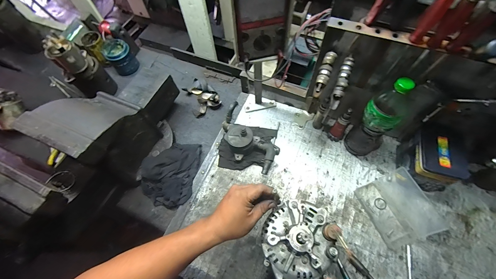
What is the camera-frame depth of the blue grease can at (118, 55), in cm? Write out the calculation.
Edge pixels: (106, 39), (134, 72)
Real size across the view ~ 16.6 cm
Size in pixels = sqrt((134 - 106)**2 + (72 - 39)**2) = 43 px
Focal length ~ 220 px
Distance from the camera = focal length * real size / size in pixels = 220 * 16.6 / 43 = 84.9 cm
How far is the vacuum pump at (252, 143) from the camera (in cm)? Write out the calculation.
Edge pixels: (236, 101), (236, 169)
Real size across the view ~ 20.1 cm
Size in pixels = 169 - 101 = 68 px
Distance from the camera = focal length * real size / size in pixels = 220 * 20.1 / 68 = 65.0 cm
